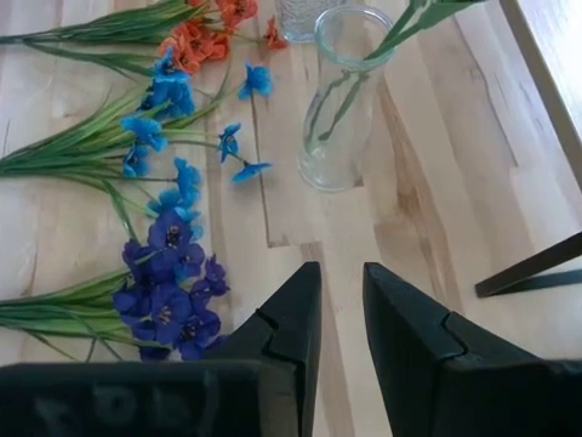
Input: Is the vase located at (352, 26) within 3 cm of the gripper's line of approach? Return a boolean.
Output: False
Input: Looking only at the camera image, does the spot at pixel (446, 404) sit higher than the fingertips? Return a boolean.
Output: False
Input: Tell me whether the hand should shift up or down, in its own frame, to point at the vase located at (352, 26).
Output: up
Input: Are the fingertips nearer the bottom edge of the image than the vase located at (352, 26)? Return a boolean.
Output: True
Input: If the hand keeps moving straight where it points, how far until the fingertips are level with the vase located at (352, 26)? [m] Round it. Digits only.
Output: 0.15
